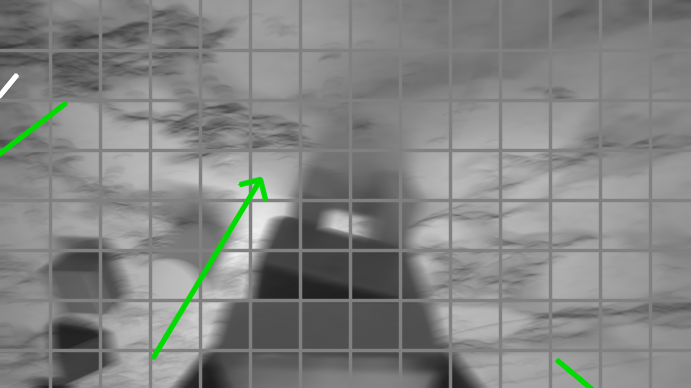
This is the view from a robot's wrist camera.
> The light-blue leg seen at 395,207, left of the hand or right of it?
right
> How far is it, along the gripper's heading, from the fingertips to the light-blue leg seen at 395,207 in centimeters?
4.1
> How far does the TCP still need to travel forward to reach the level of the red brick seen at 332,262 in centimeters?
2.1
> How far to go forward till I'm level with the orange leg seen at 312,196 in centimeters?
4.4
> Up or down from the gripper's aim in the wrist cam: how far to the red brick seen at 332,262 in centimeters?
1.8 up
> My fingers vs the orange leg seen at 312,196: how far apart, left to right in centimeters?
0.6 left
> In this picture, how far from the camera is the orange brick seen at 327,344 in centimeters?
7.5
